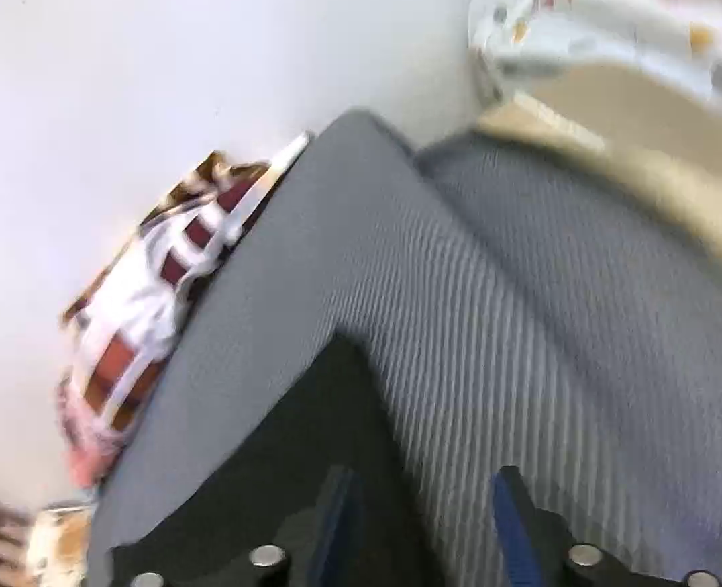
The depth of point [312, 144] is 49 cm.
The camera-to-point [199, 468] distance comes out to 33 cm.
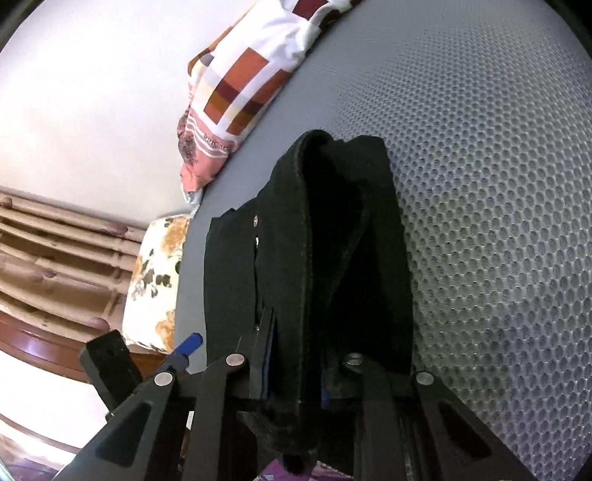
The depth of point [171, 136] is 66 cm.
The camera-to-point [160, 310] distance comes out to 79 cm.
